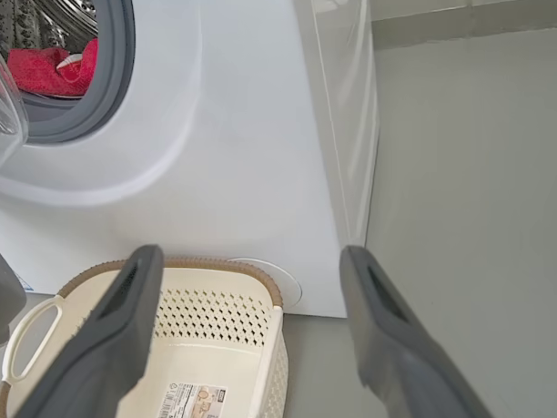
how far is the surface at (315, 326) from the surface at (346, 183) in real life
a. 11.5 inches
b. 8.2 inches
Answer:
b. 8.2 inches
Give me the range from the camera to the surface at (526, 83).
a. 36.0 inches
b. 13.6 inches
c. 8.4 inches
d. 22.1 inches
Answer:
a. 36.0 inches
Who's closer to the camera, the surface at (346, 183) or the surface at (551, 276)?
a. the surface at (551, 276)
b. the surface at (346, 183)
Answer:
b. the surface at (346, 183)
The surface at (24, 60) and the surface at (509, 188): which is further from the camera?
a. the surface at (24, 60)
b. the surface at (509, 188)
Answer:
b. the surface at (509, 188)
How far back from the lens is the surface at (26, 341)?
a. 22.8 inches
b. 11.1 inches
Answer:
a. 22.8 inches
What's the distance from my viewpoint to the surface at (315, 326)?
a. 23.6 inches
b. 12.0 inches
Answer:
a. 23.6 inches
